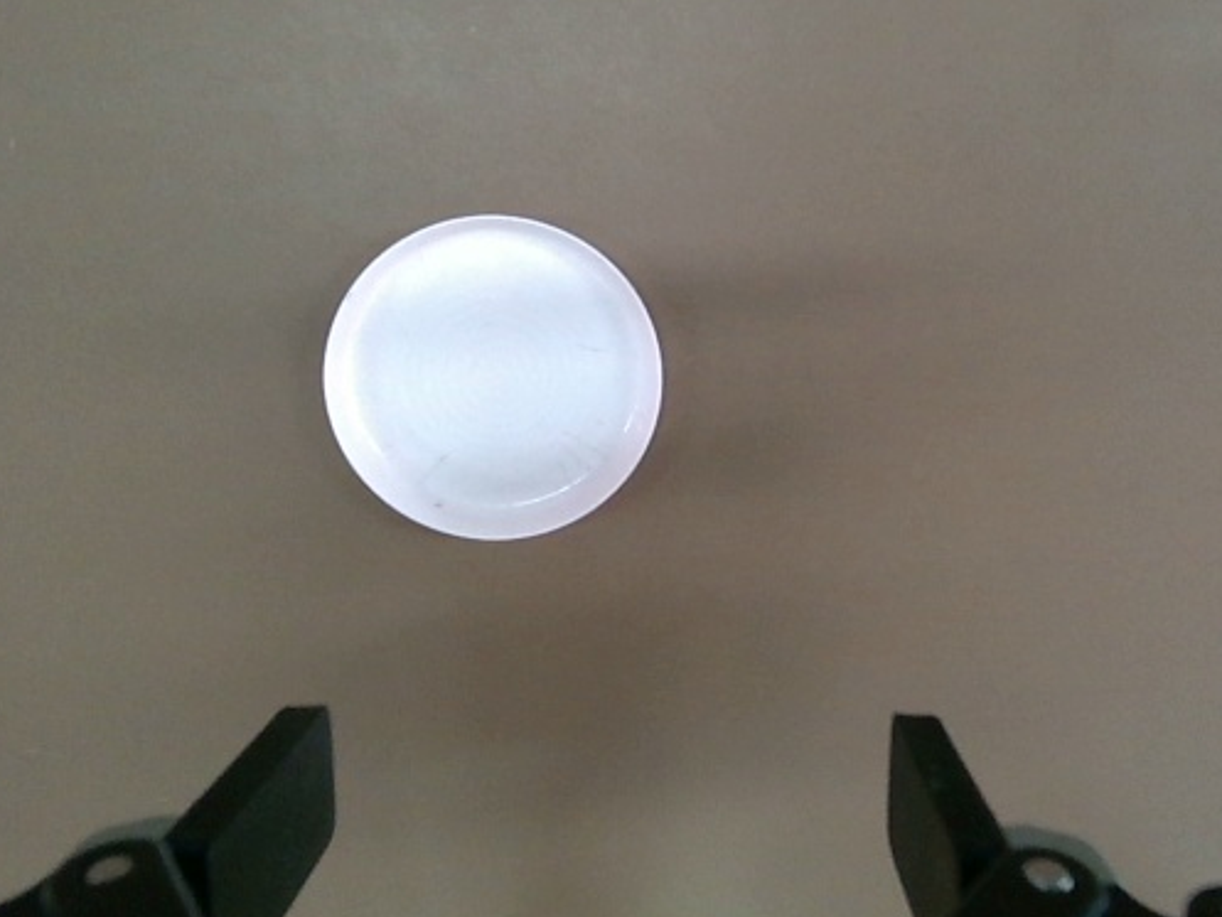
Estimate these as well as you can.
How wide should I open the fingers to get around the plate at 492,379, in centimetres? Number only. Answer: 18.4
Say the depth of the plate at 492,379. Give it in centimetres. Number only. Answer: 54.3
